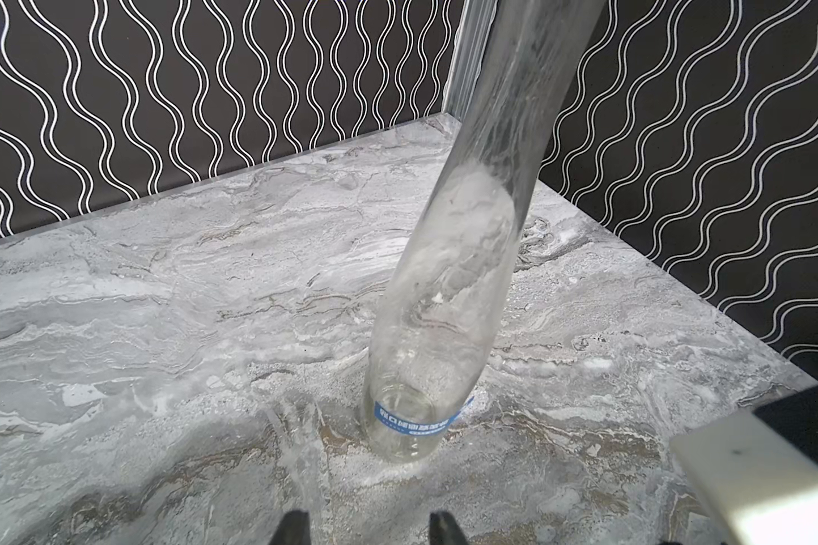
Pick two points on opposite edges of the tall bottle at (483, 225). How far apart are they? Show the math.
Actual size ≈ 4.3 cm
Endpoints: (426, 206), (519, 237)
Apparent size = √((519 - 426)² + (237 - 206)²) = 98 px
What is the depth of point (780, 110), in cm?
40.0
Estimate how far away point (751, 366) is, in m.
0.423
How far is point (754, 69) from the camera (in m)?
0.404
